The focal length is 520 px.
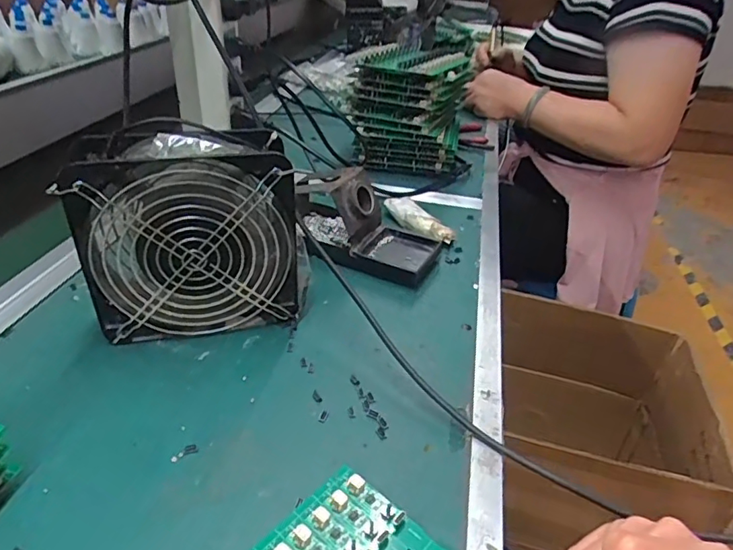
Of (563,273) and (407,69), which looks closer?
(407,69)

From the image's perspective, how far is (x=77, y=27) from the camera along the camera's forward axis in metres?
1.130

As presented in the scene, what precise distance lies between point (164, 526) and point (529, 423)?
102.0 centimetres

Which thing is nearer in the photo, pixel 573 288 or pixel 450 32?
pixel 573 288

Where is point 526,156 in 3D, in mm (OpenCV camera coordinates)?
(312, -232, 1015)

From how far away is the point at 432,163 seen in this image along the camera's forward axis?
0.682 meters

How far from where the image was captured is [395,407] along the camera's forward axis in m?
0.371

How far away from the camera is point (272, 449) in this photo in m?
0.335

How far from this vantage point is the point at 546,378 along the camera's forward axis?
1.100m

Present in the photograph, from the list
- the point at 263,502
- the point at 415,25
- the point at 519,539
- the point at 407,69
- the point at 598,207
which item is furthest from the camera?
the point at 415,25

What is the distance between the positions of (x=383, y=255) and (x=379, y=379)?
156 millimetres

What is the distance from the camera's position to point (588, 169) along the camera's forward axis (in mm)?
940

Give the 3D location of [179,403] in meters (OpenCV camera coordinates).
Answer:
(-0.130, 0.089, 0.362)

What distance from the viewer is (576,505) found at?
0.708m

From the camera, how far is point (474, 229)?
23.02 inches

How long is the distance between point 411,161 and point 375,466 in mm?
453

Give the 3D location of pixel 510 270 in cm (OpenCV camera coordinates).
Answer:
(30.3, -0.9, 109.1)

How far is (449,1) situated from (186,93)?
5.111ft

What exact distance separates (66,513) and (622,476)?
65.9 centimetres

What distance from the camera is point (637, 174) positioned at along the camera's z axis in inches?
36.47

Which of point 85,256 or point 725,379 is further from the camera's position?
point 725,379

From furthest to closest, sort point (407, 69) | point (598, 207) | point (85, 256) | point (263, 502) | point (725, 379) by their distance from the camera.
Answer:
point (725, 379), point (598, 207), point (407, 69), point (85, 256), point (263, 502)

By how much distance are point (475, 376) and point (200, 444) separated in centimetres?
20.4
